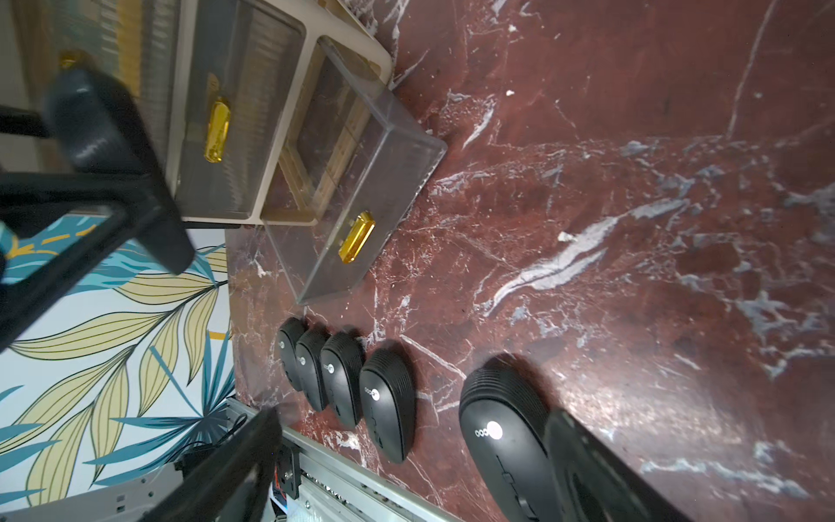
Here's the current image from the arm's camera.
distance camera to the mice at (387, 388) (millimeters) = 261
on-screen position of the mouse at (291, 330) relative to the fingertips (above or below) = above
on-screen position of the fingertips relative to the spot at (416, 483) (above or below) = above
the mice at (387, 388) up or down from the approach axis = down
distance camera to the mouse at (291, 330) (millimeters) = 409
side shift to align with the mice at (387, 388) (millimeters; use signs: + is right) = -22
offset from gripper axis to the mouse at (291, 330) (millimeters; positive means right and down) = [-168, 181]
